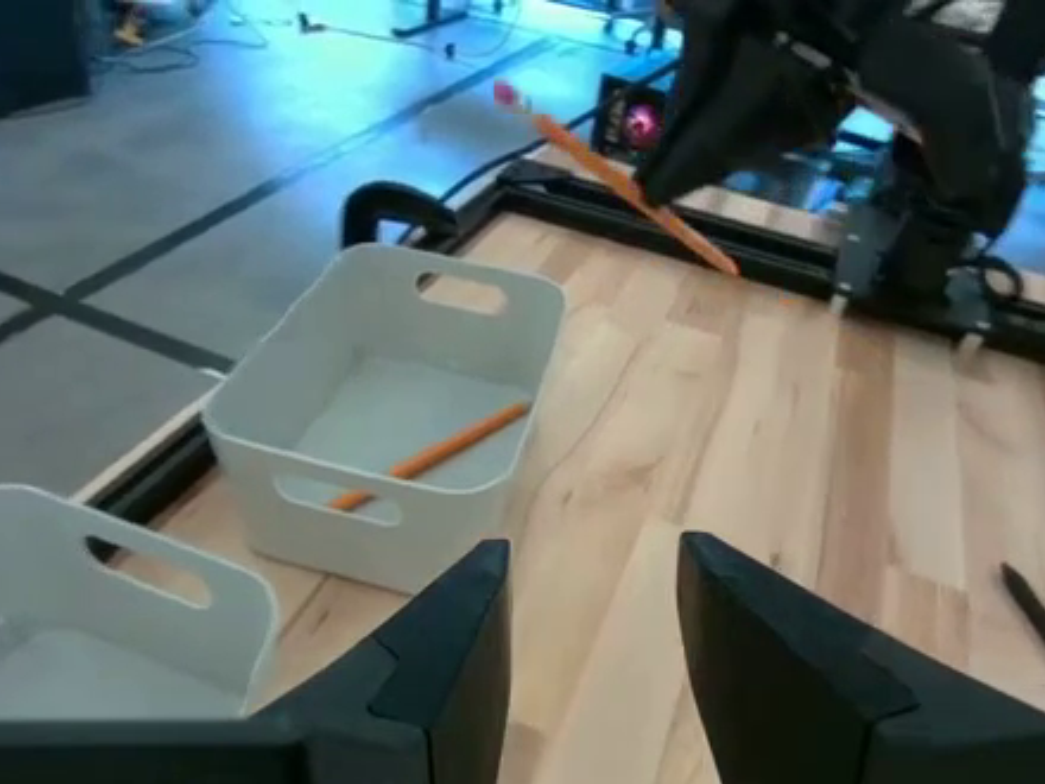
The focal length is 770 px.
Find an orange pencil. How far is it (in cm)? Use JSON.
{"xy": [483, 431], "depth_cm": 45.9}
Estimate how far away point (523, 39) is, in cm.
440.6
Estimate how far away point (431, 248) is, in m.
0.621
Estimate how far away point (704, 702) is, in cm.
9.5
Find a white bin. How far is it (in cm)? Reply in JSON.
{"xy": [383, 367], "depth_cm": 50.5}
